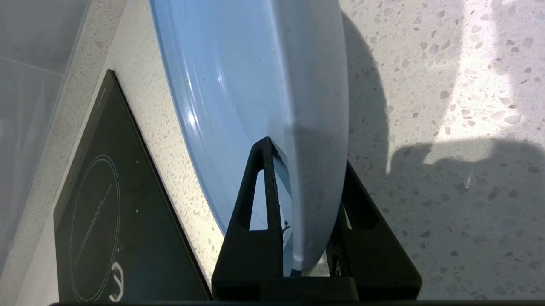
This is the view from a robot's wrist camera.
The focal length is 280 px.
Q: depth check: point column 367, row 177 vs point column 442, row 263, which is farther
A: Point column 367, row 177.
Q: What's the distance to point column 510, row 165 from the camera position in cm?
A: 10.6 cm.
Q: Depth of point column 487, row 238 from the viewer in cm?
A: 10.6 cm.
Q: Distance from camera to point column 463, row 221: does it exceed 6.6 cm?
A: Yes.
